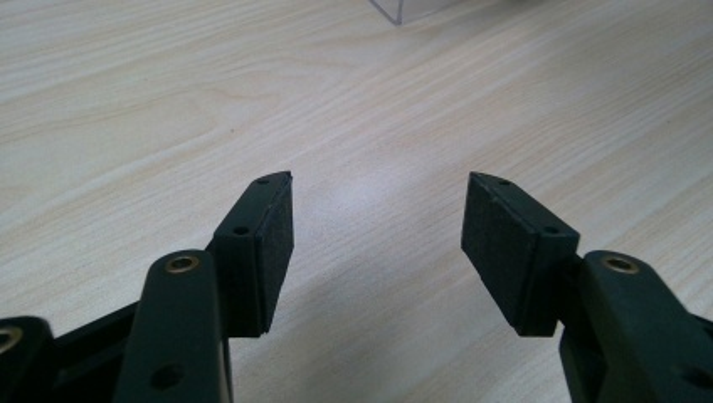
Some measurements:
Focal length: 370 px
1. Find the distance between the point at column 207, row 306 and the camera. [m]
0.059 meters
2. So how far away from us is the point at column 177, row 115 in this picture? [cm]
15.9 centimeters
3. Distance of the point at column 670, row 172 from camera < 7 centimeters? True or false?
false
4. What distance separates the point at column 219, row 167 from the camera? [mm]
147 millimeters
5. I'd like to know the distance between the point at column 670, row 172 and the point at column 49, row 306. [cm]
24.1 centimeters
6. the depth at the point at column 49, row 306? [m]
0.119 meters
